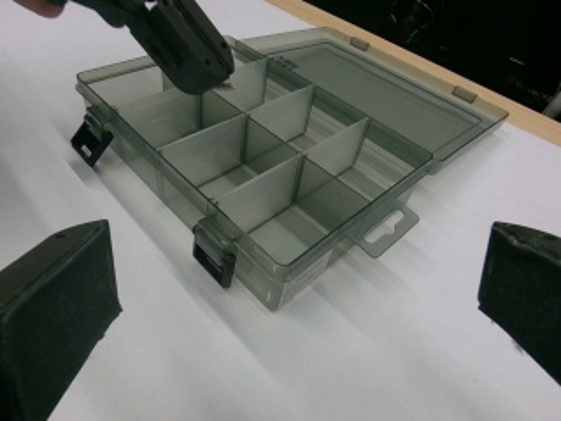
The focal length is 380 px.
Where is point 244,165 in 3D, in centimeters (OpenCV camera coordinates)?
(-2.5, -3.1, 26.0)

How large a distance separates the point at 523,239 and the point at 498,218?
204 millimetres

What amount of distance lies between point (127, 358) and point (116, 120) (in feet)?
0.434

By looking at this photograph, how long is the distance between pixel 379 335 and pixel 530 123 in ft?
1.082

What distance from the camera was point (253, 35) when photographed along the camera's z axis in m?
0.416

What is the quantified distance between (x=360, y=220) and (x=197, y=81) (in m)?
0.099

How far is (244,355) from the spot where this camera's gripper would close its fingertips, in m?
0.088

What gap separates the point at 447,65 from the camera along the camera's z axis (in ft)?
6.061

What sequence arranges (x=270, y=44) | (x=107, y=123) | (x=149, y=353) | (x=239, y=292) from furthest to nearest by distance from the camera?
(x=270, y=44)
(x=107, y=123)
(x=239, y=292)
(x=149, y=353)

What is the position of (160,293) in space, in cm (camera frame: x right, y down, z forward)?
(-6.0, 4.2, 18.8)

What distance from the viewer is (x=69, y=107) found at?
0.935ft

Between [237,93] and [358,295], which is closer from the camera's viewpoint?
[358,295]

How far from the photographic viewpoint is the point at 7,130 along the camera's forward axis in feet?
0.846

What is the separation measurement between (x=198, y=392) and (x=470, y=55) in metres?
1.984

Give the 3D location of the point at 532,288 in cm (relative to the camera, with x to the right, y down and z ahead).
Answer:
(4.9, 1.5, 7.7)

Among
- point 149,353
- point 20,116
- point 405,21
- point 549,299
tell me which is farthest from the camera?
point 405,21

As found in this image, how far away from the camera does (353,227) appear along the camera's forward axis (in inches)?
7.27

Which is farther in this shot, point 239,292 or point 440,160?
point 440,160

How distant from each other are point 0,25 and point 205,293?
37.3 centimetres

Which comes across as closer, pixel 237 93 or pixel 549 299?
pixel 549 299

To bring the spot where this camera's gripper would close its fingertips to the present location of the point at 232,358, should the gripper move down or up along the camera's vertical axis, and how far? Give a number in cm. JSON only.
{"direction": "down", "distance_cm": 6.1}

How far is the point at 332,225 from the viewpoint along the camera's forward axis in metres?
0.223

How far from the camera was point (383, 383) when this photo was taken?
174mm

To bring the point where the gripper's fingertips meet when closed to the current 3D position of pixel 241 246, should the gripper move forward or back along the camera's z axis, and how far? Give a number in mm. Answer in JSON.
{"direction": "forward", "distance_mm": 60}

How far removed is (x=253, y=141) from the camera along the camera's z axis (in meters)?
0.240

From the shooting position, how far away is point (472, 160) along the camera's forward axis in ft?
0.992

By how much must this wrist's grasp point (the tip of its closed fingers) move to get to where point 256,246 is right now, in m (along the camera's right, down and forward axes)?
(-0.014, 0.009, 0.053)
